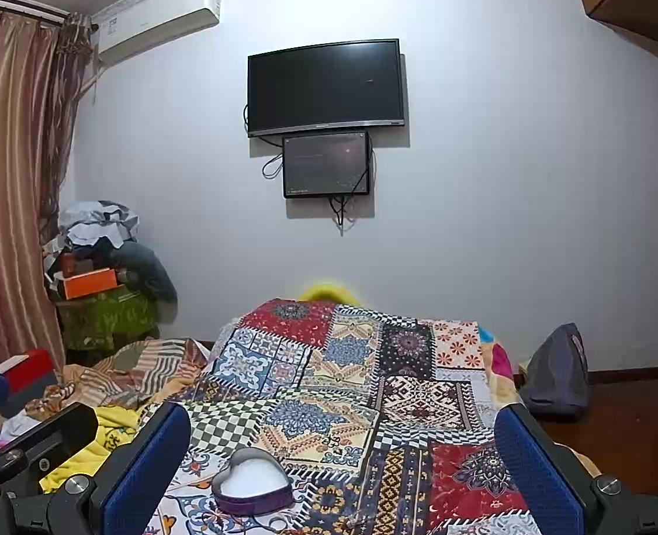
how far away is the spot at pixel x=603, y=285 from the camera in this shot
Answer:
144.7 cm.
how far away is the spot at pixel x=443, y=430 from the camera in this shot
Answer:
56.4 cm.
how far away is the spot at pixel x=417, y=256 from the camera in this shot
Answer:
163.5 cm.
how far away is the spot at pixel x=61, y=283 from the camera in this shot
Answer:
148.1 cm.
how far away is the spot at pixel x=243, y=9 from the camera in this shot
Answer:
156.3 cm.
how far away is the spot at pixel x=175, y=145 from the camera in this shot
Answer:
176.7 cm.
